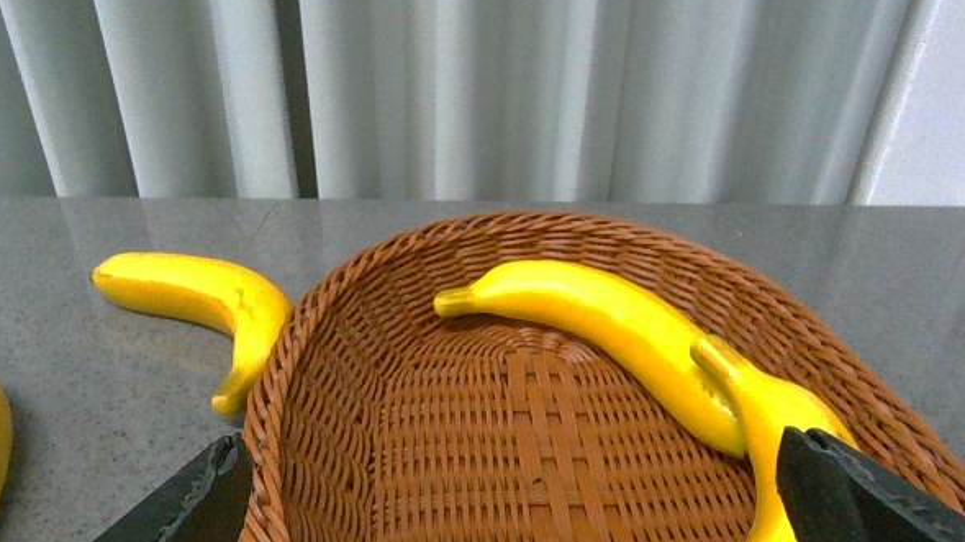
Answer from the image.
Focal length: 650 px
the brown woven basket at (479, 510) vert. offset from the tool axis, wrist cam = 0.148 meters down.
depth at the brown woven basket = 0.280 meters.
